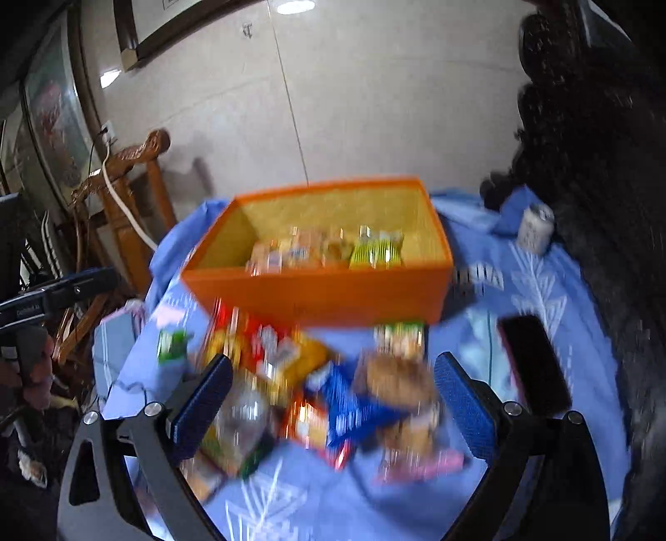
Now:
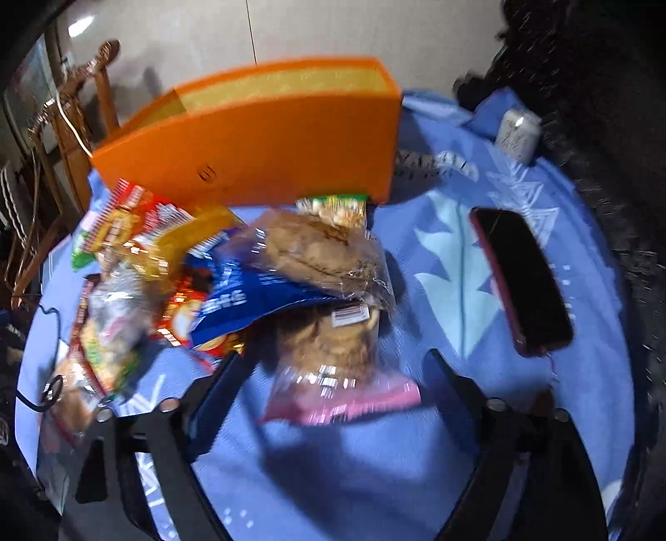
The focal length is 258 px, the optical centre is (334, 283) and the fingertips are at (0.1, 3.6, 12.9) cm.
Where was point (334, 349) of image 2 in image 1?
[414, 441]
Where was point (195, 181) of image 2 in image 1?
[287, 311]
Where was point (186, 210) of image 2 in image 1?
[286, 336]
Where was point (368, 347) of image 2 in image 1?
[433, 437]
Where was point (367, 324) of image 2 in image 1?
[432, 424]
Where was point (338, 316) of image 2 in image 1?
[414, 420]
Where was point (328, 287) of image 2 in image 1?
[410, 408]
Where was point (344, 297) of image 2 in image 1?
[418, 411]
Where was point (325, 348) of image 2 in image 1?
[408, 441]
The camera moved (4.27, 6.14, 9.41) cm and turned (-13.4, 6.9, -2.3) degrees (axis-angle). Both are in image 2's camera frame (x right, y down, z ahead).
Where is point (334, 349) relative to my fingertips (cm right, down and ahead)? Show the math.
In image 1: (414, 441)
Lens distortion: too large to triangulate
Estimated depth ≈ 14.0 cm
Right of the camera = (x - centre x) * depth / focal length = (334 - 334) * 14.0 / 258 = 0.0 cm
Down from the camera = (y - centre y) * depth / focal length = (349 - 283) * 14.0 / 258 = 3.6 cm
From the fingertips = (right, down, depth) - fingertips = (0.0, 3.6, 14.0) - (0.1, 3.6, 12.9) = (-0.1, 0.0, 1.1) cm
Between the fingers? maybe
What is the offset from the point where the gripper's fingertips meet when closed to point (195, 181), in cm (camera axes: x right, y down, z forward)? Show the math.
In image 1: (287, 311)
Lens distortion: too large to triangulate
Estimated depth ≈ 21.5 cm
Right of the camera ≈ -13.9 cm
Down from the camera ≈ -10.2 cm
From the fingertips = (right, down, depth) - fingertips = (-13.9, -10.2, 21.5) - (0.1, 3.6, 12.9) = (-14.0, -13.8, 8.6) cm
Between the fingers? no
